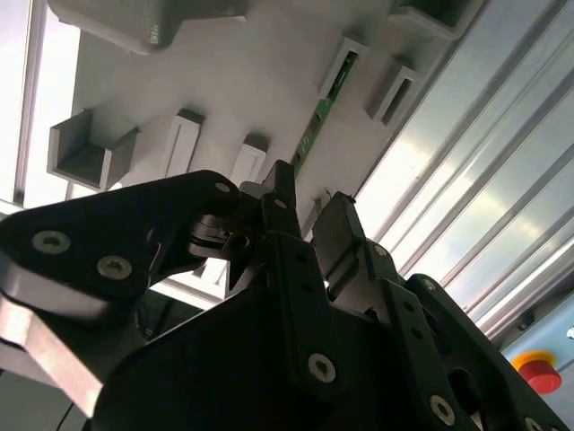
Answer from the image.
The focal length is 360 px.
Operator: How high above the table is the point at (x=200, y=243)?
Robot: Around 14.9 cm.
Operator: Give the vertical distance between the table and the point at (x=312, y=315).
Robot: Around 18.5 cm.
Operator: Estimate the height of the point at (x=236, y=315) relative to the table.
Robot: Around 18.4 cm.
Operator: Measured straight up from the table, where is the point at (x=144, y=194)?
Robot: Around 15.6 cm.
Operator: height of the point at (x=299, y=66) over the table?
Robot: Around 0.0 cm.
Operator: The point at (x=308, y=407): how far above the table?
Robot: Around 20.3 cm.
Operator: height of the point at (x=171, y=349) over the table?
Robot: Around 19.7 cm.
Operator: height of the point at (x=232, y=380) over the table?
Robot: Around 20.0 cm.
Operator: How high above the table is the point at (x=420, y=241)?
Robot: Around 0.0 cm.
